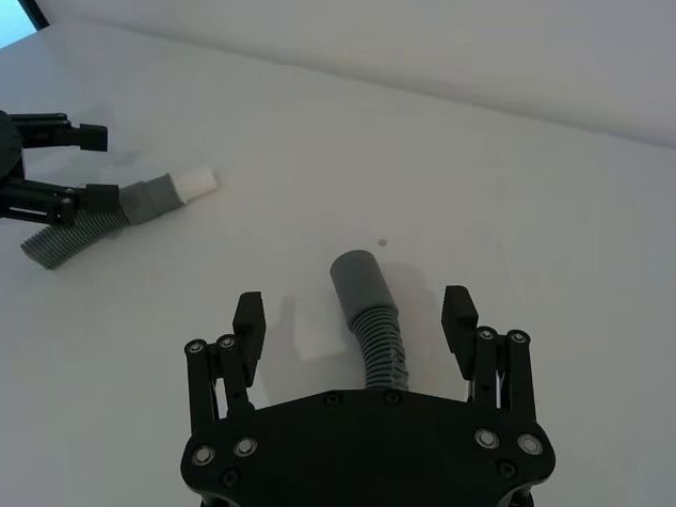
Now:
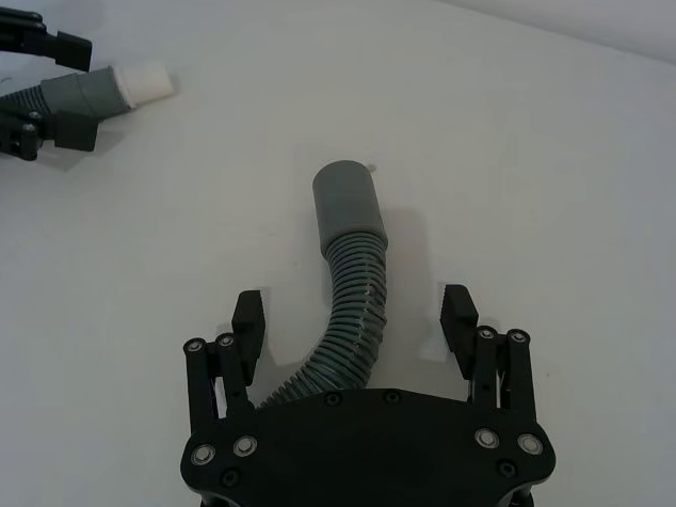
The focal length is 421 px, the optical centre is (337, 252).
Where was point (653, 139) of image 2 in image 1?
[598, 222]
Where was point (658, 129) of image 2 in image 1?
[602, 214]
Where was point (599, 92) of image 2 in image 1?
[555, 185]
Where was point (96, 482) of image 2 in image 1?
out of view
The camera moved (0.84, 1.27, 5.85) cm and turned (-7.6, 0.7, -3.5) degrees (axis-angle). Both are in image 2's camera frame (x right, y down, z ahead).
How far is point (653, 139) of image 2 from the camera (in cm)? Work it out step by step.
Same point in image 1: (598, 222)
Lens distortion: small
Without the rotation = (598, 222) rotated by (7.6, -0.7, 3.5) degrees = (598, 182)
Shift in x = 598 − 653 = -55 px
Pixels from centre = 598 − 337 = 261 px
Depth = (focal length × move right − pixels from centre × move ahead) ÷ shift = (421 × 0.84 − 261 × 5.85) ÷ (-55) = (353.64 − 1526.85) ÷ (-55) = -1173.21 ÷ (-55) = 21.3 cm
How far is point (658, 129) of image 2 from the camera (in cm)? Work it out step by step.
Same point in image 1: (602, 214)
Lens distortion: small
Without the rotation = (602, 214) rotated by (7.6, -0.7, 3.5) degrees = (603, 174)
Shift in x = 603 − 658 = -55 px
Pixels from centre = 603 − 337 = 266 px
Depth = (focal length × move right − pixels from centre × move ahead) ÷ shift = (421 × 0.84 − 266 × 5.85) ÷ (-55) = (353.64 − 1556.1) ÷ (-55) = -1202.46 ÷ (-55) = 21.9 cm
